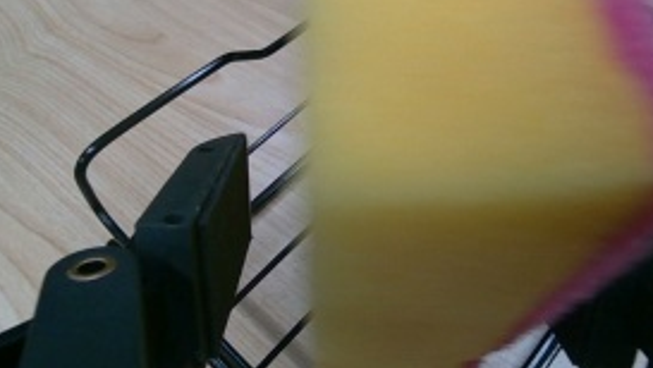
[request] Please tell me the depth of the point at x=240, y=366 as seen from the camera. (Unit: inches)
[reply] 5.1in
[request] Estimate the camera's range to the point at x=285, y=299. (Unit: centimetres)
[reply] 18.1cm
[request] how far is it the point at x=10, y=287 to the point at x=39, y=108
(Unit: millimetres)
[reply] 86mm
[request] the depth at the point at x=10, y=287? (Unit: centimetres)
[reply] 19.2cm
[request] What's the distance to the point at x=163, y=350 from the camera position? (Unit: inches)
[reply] 3.2in
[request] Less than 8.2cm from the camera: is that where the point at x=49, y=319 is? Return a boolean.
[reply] true
